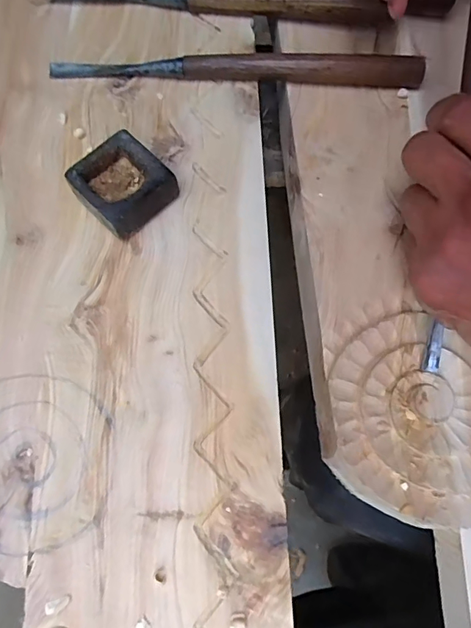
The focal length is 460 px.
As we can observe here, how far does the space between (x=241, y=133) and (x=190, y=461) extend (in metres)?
0.21

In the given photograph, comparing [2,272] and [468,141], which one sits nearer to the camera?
[468,141]

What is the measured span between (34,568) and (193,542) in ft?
0.26

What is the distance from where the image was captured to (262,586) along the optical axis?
22.4 centimetres

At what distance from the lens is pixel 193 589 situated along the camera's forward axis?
22.6 cm

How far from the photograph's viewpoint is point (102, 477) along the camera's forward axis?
0.796 ft

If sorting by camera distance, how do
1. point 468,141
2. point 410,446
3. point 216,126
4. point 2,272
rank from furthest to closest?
point 216,126
point 2,272
point 410,446
point 468,141

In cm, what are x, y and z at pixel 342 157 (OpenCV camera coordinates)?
(6.9, -10.1, 29.8)

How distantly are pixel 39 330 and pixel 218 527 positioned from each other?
14.8 cm

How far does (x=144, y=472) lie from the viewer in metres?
0.24

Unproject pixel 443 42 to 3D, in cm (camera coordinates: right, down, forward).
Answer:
(15.0, -19.5, 33.2)

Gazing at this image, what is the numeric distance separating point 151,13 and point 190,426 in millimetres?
298

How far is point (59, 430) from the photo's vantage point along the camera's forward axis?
0.25m

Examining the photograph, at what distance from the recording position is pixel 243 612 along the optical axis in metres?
0.22

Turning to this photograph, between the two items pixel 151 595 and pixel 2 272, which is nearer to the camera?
pixel 151 595

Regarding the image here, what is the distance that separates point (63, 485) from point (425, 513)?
18.7cm

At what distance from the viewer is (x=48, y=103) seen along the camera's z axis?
31.8cm

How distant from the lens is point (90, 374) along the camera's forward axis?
0.26 meters

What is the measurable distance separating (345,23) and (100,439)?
1.048 feet

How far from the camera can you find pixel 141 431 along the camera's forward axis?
0.25 m

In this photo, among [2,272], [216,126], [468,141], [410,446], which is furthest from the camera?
[216,126]

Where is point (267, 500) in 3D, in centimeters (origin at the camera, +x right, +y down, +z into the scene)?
(1.6, 9.5, 23.6)

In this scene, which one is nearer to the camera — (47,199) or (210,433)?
(210,433)
